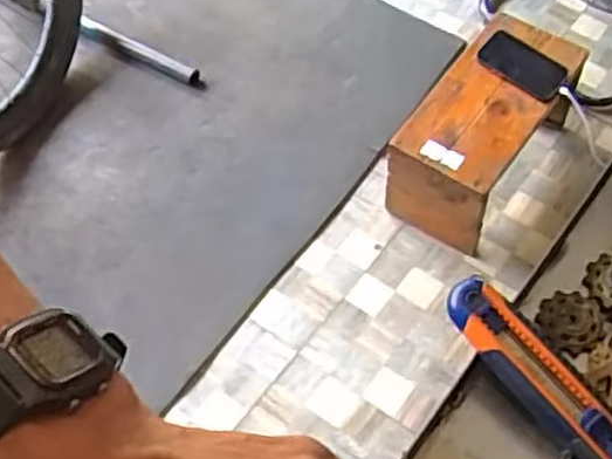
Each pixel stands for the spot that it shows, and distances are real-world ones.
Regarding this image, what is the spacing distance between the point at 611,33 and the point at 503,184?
50.5cm

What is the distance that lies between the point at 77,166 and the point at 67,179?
0.04m

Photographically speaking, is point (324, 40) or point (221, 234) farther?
point (324, 40)

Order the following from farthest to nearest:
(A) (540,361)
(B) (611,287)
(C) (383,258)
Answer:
(C) (383,258) → (B) (611,287) → (A) (540,361)

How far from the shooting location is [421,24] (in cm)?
197.6

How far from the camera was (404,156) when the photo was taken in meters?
1.48

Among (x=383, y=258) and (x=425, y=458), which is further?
(x=383, y=258)

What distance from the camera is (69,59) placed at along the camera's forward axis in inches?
74.73

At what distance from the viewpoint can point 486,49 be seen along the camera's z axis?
156.8 cm

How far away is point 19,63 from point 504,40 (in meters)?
1.00

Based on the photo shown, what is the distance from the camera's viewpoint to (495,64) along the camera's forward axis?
5.038ft

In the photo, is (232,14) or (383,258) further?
(232,14)

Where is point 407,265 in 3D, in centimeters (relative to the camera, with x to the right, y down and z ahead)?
(19.5, 6.8, 158.0)

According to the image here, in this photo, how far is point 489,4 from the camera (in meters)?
1.98

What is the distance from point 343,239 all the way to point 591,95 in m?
0.69

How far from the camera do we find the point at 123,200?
1663mm

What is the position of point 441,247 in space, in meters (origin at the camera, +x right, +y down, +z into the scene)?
(0.262, 0.035, 1.588)

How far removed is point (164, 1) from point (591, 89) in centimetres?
104.7

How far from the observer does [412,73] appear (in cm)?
186.6

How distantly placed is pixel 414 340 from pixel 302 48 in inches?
31.27

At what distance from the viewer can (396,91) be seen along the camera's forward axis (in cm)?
183.3

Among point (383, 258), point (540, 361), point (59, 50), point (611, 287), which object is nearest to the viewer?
point (540, 361)

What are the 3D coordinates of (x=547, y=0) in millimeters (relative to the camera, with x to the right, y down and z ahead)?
(578, -549, 1948)
